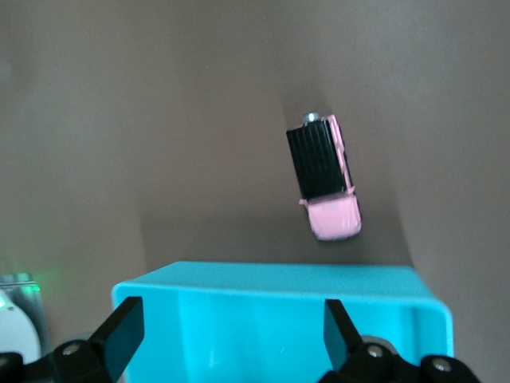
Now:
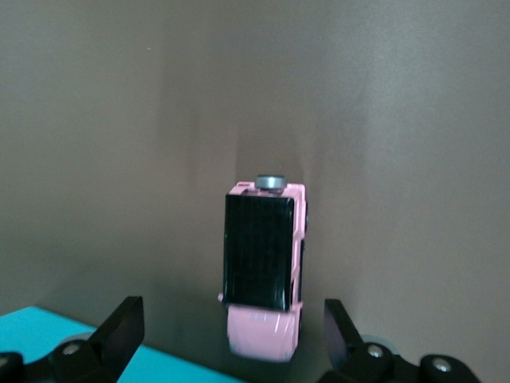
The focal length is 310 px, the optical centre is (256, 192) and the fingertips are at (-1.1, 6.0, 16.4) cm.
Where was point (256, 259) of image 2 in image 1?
[316, 164]
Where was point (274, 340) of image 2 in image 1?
[343, 218]
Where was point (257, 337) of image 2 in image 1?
[331, 219]
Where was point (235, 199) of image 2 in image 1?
[292, 133]
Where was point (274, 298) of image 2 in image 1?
[334, 185]
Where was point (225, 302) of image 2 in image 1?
[305, 204]
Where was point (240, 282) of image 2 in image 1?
[310, 182]
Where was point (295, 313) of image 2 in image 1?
[351, 195]
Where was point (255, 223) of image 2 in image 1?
[308, 142]
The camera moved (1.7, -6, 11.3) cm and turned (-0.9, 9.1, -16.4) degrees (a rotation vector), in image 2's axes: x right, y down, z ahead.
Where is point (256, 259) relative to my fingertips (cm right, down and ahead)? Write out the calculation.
In image 1: (316, 164)
Lens distortion: small
With the camera's turn undone = (316, 164) rotated by (0.9, -9.1, 16.4) degrees = (273, 171)
Disparity in y = 171 - 259 = -88 px
Pixels from centre = 171 - 192 = -21 px
Depth = (focal length · move down - pixels from centre · move ahead) / disparity = (310 · (-6) - (-21) · 11.3) / (-88) = (-1860 - (-237.3)) / (-88) = -1622.7 / (-88) = 18.4 cm
Right of the camera = (x - centre x) · depth / focal length = (256 - 256) · 18.4 / 310 = 0.0 cm
Down from the camera = (y - centre y) · depth / focal length = (259 - 192) · 18.4 / 310 = 4.0 cm
From the fingertips = (right, down, depth) - fingertips = (0.0, 4.0, 18.4) - (-1.1, 6.0, 16.4) = (1.1, -2.0, 2.0) cm
Between the fingers? no
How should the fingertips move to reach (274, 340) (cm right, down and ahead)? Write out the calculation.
In image 1: (343, 218)
Lens distortion: small
With the camera's turn undone = (343, 218) rotated by (0.9, -9.1, 16.4) degrees = (283, 228)
Disparity in y = 228 - 340 = -112 px
Pixels from centre = 228 - 192 = 36 px
Depth = (focal length · move down - pixels from centre · move ahead) / disparity = (310 · (-6) - 36 · 11.3) / (-112) = (-1860 - 406.8) / (-112) = -2266.8 / (-112) = 20.2 cm
Right of the camera = (x - centre x) · depth / focal length = (274 - 256) · 20.2 / 310 = 1.2 cm
Down from the camera = (y - centre y) · depth / focal length = (340 - 192) · 20.2 / 310 = 9.6 cm
From the fingertips = (right, down, depth) - fingertips = (1.2, 9.6, 20.2) - (-1.1, 6.0, 16.4) = (2.3, 3.6, 3.8) cm
Between the fingers? no
